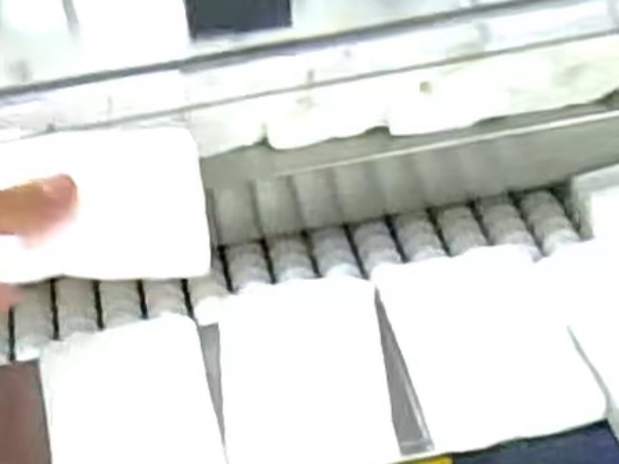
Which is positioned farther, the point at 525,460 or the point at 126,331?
the point at 525,460

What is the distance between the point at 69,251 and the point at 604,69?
326 millimetres

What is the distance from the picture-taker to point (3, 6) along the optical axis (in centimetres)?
53.6

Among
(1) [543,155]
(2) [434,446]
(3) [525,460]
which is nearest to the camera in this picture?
(2) [434,446]

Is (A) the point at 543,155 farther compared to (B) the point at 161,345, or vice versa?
(A) the point at 543,155

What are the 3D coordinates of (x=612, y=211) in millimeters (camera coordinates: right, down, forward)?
(177, -12, 608)

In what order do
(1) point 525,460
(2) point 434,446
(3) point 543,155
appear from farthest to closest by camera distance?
(1) point 525,460
(3) point 543,155
(2) point 434,446

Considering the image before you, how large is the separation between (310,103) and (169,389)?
0.665 ft

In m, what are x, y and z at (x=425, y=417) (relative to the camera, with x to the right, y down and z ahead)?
(0.050, 0.082, 0.444)

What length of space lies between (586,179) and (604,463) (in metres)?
0.644

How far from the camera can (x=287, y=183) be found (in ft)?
2.169

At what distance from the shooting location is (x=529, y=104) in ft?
1.936

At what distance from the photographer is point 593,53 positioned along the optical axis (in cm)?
58.9

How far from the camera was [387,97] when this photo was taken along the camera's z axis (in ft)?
1.896

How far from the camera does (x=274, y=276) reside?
60.9 centimetres

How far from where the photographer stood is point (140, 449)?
42.9cm

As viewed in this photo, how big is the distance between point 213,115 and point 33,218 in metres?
0.160

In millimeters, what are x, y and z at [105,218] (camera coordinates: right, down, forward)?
(-97, -7, 473)

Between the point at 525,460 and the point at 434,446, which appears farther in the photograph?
the point at 525,460

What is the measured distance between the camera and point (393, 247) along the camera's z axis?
621 millimetres

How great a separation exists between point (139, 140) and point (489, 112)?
21.0 centimetres

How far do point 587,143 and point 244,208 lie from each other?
0.219m

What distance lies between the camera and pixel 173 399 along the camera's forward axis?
44.7cm
